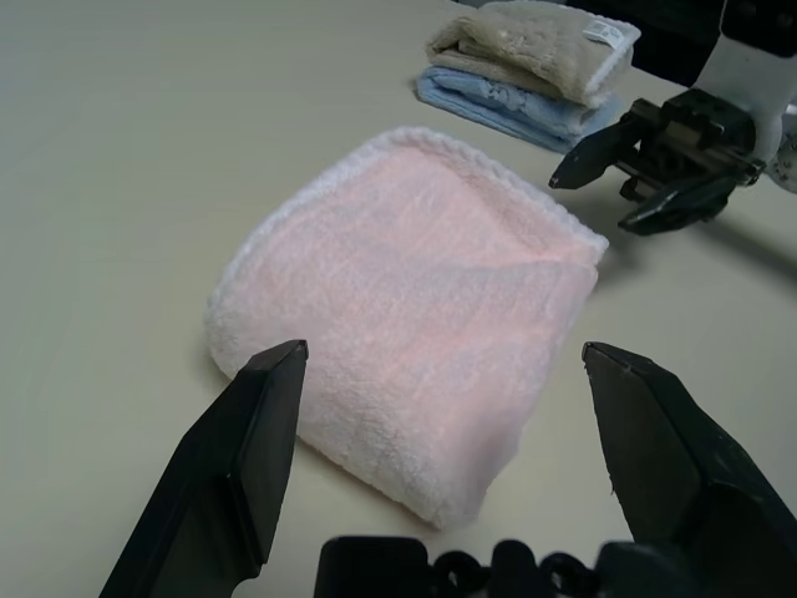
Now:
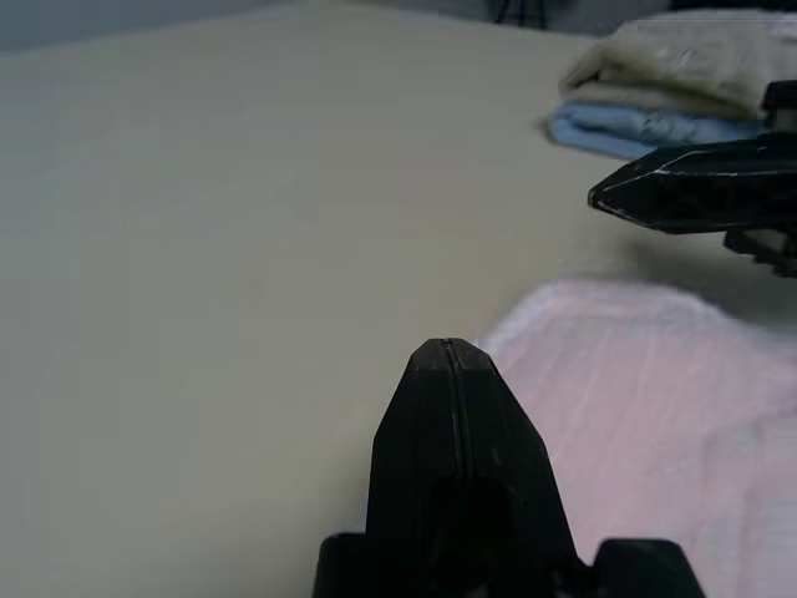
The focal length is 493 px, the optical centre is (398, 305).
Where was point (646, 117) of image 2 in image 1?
[491, 87]
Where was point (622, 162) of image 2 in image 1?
[470, 123]
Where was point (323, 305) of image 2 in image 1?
[195, 215]
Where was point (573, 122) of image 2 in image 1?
[436, 83]
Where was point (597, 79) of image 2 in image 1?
[456, 47]
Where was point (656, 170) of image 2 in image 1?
moved
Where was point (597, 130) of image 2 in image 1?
[453, 93]
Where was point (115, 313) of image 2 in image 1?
out of view
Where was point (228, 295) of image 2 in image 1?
[108, 201]
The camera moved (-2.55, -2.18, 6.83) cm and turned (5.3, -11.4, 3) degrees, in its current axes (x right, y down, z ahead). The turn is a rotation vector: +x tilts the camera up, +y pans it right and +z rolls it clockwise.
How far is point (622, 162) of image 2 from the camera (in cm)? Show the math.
Match in image 1: (470, 123)
Lens distortion: small
Without the rotation = (470, 123) rotated by (-5.3, 11.4, -3) degrees = (562, 160)
Parallax in x = 562 - 622 = -60 px
Pixels from centre = 562 - 398 = 164 px
Depth = (focal length × move right - pixels from centre × move ahead) / parallax = (493 × (-2.55) - 164 × 6.83) / (-60) = (-1257.15 - 1120.12) / (-60) = -2377.27 / (-60) = 39.6 cm
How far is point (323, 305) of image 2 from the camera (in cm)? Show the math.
Match in image 1: (195, 215)
Lens distortion: small
Without the rotation = (195, 215) rotated by (-5.3, 11.4, -3) degrees = (301, 273)
Parallax in y = 273 - 305 = -32 px
Pixels from centre = 273 - 305 = -32 px
Depth = (focal length × move down - pixels from centre × move ahead) / parallax = (493 × (-2.18) - (-32) × 6.83) / (-32) = (-1074.74 - (-218.56)) / (-32) = -856.18 / (-32) = 26.8 cm
